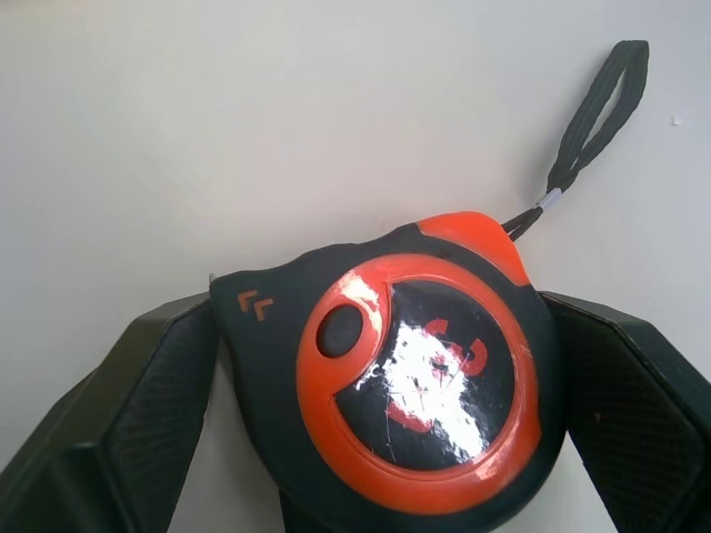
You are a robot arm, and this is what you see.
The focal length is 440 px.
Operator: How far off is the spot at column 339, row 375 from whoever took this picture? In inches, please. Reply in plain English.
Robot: Roughly 2.9 inches.
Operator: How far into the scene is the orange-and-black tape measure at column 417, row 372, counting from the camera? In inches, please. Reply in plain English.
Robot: Maybe 3.0 inches.
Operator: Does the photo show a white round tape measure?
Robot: no
